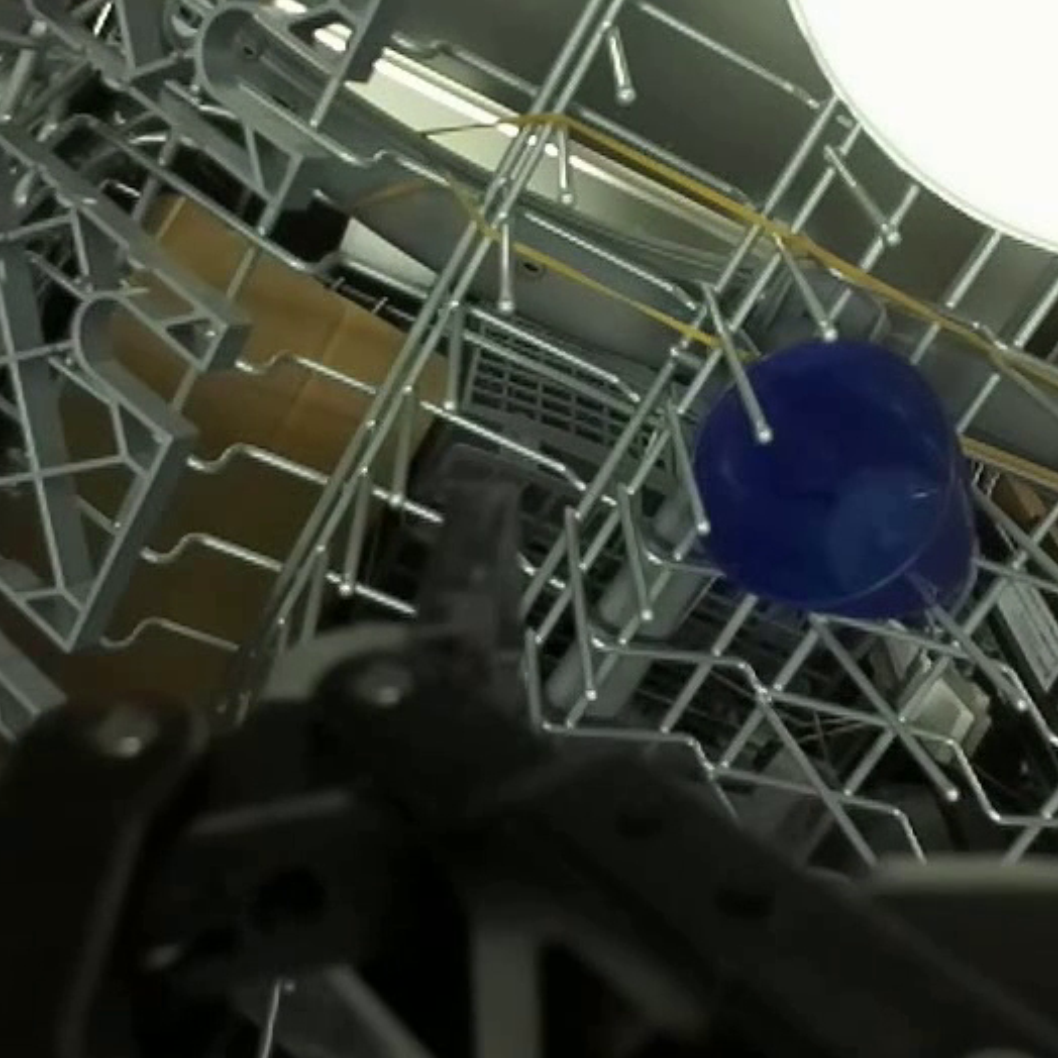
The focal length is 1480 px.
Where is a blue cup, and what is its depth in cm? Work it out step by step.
Location: (834, 481)
Edge pixels: (812, 342), (849, 618)
Apparent span = √((849 - 812)² + (618 - 342)²) = 278 px
True span ≈ 7.7 cm
Distance = focal length × true span / apparent span = 1480 × 7.7 / 278 = 41.0 cm
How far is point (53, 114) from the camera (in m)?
0.331
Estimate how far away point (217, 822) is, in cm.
10.9
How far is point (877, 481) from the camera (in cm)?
41.2
